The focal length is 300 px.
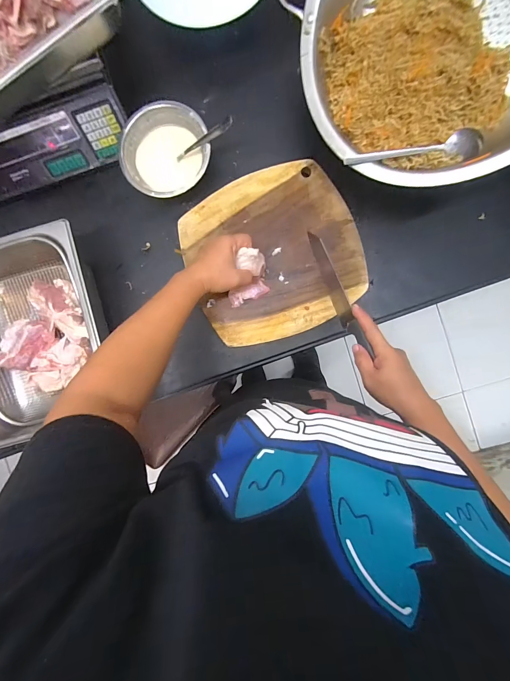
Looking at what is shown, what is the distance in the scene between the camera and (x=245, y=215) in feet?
1.727

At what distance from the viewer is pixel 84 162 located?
1.748ft

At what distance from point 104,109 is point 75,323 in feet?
1.160

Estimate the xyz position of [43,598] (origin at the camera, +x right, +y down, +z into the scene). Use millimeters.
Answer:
(-90, 110, 127)

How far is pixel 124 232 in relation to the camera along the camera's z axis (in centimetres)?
55.8

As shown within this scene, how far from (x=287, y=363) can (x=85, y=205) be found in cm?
90.4

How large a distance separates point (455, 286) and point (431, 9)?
1.341ft

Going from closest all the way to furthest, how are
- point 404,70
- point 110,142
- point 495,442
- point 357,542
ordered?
1. point 357,542
2. point 404,70
3. point 110,142
4. point 495,442

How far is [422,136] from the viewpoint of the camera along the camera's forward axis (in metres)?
0.426

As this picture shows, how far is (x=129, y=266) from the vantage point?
1.839 ft

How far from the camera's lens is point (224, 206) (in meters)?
0.523

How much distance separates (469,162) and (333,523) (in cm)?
48.4

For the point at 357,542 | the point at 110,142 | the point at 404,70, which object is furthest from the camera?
the point at 110,142

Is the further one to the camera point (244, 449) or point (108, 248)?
point (108, 248)

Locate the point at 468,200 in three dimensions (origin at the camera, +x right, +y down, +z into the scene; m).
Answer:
(0.366, -0.240, 0.512)

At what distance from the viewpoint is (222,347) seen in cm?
56.4

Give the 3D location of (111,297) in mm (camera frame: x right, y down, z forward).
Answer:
(-271, -81, 563)

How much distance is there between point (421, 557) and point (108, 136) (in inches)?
26.89

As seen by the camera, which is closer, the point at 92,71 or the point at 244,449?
the point at 244,449

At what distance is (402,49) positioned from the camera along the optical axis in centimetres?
43.5

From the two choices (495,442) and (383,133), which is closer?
(383,133)

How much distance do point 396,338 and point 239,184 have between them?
1062 millimetres

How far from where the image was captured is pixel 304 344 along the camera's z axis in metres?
0.550
